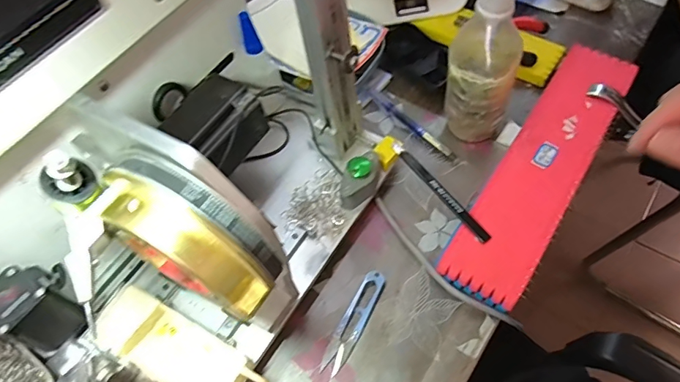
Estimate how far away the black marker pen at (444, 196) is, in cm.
44.9
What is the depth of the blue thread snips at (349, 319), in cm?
41.7
